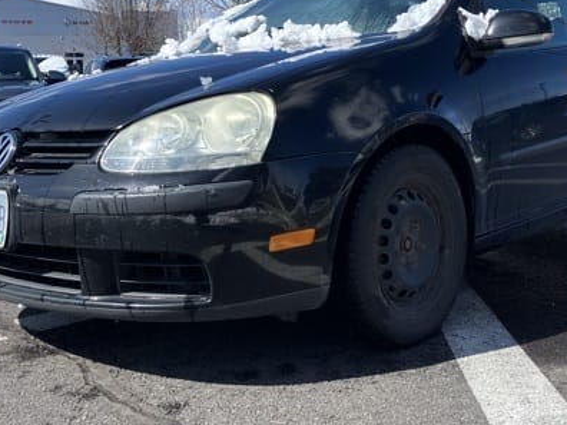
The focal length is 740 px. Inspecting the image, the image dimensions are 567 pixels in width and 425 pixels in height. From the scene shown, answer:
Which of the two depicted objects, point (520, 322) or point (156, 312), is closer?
point (156, 312)

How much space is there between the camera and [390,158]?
8.54 feet

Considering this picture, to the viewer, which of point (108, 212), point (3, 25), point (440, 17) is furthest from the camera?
point (3, 25)

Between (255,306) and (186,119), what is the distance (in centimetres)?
64

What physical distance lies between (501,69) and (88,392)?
81.1 inches

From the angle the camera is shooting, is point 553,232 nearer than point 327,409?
No

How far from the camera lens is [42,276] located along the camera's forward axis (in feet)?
8.43

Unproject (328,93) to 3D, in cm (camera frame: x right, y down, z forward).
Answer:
(15, -40, 245)

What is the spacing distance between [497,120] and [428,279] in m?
0.74

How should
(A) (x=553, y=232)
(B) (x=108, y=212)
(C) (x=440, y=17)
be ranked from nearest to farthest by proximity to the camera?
1. (B) (x=108, y=212)
2. (C) (x=440, y=17)
3. (A) (x=553, y=232)

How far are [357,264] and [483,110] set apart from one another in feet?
2.99

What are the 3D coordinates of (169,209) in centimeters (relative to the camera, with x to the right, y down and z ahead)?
(-34, -1, 226)

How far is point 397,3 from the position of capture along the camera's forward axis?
3.25m

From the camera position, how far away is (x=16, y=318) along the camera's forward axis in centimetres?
334

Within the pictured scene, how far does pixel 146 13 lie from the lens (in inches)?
1457

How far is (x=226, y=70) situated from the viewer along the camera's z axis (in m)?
2.69

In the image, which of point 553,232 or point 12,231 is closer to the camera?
point 12,231

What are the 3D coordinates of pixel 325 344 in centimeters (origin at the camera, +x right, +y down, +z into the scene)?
(17, 51, 290)

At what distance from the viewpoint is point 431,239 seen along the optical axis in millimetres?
2811

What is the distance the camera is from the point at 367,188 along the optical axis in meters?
2.53

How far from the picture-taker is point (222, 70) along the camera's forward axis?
2701 millimetres

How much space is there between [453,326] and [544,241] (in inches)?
72.9

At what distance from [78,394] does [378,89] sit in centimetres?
146
